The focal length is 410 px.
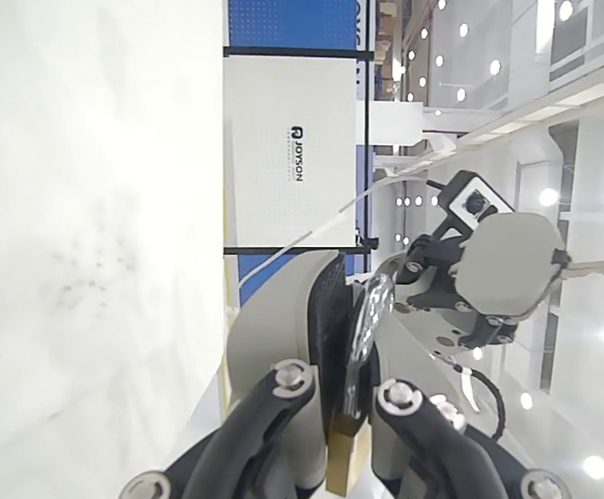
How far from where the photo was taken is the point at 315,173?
10.838 feet

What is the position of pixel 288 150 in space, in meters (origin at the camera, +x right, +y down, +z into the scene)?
(-0.095, -0.758, 3.288)

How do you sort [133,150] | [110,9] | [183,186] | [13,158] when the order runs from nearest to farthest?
[13,158], [110,9], [133,150], [183,186]

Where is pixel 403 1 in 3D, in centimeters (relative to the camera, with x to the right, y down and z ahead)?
(210.4, -512.7, 862.0)

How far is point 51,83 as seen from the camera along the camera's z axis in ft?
0.84

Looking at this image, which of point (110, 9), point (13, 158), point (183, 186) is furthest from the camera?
point (183, 186)

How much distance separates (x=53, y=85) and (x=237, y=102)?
3196 mm

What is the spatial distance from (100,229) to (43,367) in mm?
105

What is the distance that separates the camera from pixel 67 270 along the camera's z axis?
0.892 ft

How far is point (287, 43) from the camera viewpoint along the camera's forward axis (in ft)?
10.39

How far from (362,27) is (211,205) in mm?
2980

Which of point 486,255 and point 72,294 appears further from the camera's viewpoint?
point 72,294

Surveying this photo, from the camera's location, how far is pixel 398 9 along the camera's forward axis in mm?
8678

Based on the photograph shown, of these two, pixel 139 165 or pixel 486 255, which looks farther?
pixel 139 165

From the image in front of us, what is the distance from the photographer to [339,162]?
3277 millimetres

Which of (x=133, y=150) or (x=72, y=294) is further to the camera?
(x=133, y=150)

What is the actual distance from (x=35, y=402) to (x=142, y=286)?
15.2 cm

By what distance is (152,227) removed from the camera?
40.4 centimetres

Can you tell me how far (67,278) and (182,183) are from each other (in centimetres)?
23.9

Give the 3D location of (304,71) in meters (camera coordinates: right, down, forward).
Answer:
(0.022, -1.322, 3.190)

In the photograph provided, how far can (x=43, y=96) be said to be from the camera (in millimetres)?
250

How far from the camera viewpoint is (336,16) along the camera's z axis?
3098 mm

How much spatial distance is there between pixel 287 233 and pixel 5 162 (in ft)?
10.45
